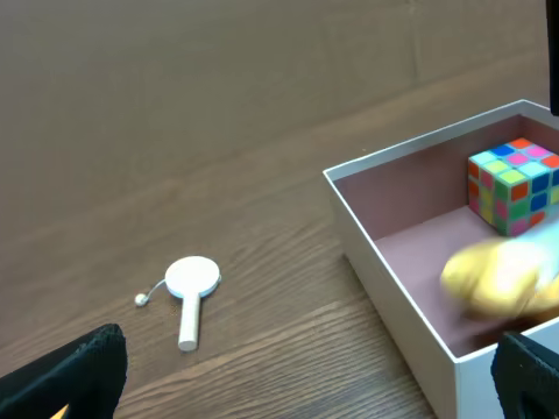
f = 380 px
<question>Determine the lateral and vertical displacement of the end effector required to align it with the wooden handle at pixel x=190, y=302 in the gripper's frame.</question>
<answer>4.2 inches to the left, 5.7 inches down.</answer>
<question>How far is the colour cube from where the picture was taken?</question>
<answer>11.9 inches.</answer>
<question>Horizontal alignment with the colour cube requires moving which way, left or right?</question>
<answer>Right.</answer>
